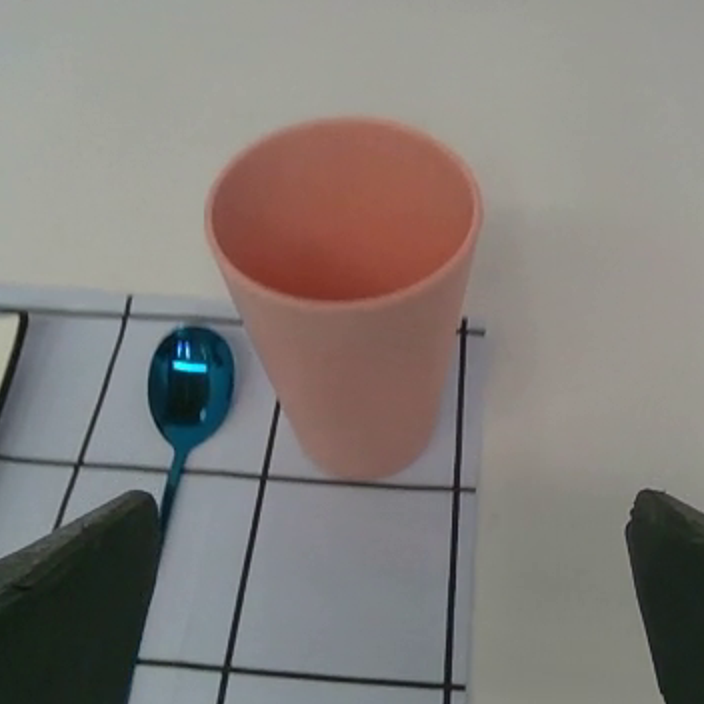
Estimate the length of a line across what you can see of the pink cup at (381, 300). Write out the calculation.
Real span ≈ 12.5 cm
Edge pixels: (302, 124), (435, 421)
Span in pixels = sqrt((435 - 302)^2 + (421 - 124)^2) = 325 px
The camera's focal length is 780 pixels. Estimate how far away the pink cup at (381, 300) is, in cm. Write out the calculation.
Distance = focal length * real span / span in pixels = 780 * 12.5 / 325 = 30.0 cm
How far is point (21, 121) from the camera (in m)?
0.47
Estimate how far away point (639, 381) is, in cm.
36.3
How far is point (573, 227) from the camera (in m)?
0.42
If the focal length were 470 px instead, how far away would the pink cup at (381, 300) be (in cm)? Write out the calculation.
Distance = focal length * real span / span in pixels = 470 * 12.5 / 325 = 18.1 cm
